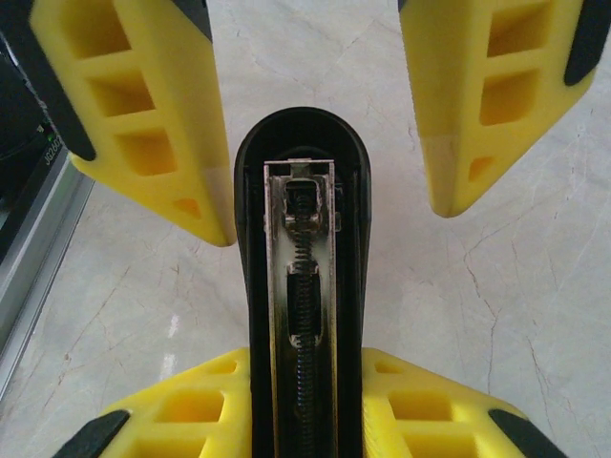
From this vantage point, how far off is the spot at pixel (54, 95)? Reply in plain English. It's about 2.8 in away.
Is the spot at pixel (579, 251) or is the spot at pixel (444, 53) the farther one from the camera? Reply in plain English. The spot at pixel (579, 251) is further away.
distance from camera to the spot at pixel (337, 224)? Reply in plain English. I'd estimate 2.9 in.
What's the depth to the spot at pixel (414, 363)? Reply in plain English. Looks like 6.8 in.
